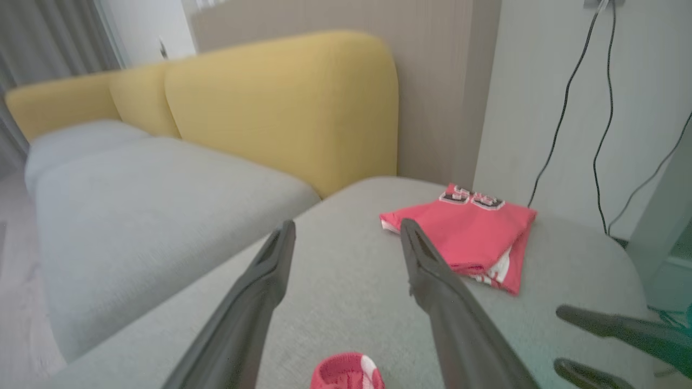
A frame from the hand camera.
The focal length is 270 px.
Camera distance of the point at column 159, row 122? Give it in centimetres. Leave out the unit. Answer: 142.6
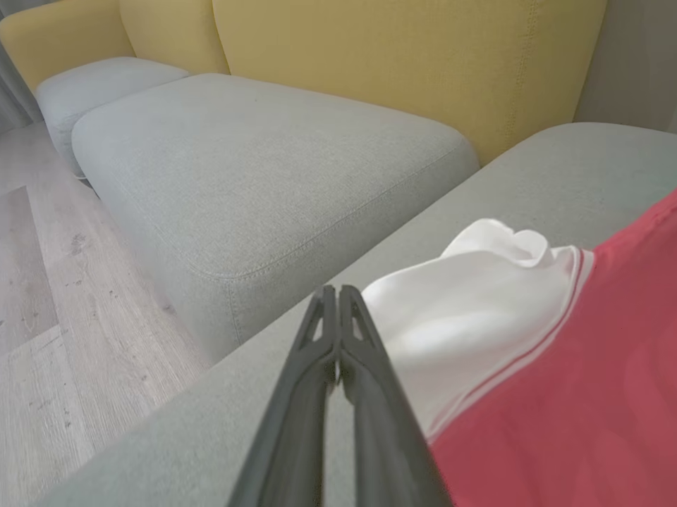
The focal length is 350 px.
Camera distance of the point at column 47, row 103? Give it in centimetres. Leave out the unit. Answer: 135.2
